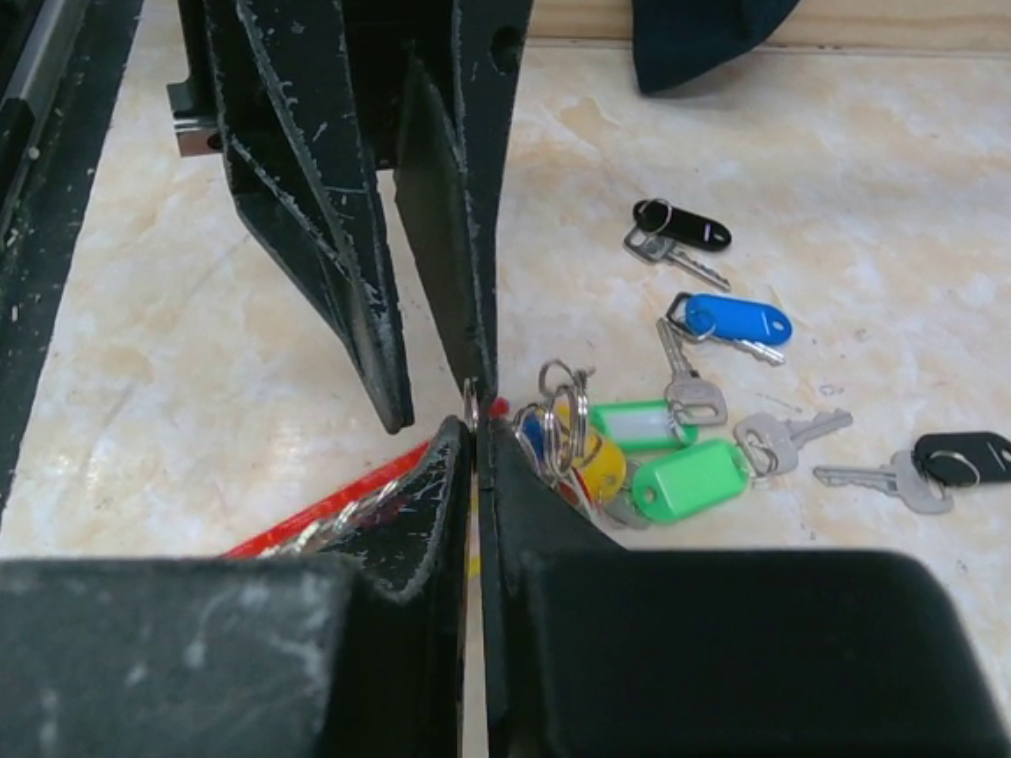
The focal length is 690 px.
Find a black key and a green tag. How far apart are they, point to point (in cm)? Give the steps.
Black key: pixel (962, 459), depth ≈ 26.4 cm
Green tag: pixel (704, 475), depth ≈ 25.2 cm
Offset across the image ≈ 10.4 cm
Depth offset = 26.4 - 25.2 = 1.2 cm
Total distance = √(offset across the image² + depth offset²) = √(10.4² + 1.2²) = 10.5 cm
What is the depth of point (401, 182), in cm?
17.8
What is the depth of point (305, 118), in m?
0.128
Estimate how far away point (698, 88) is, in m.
0.404
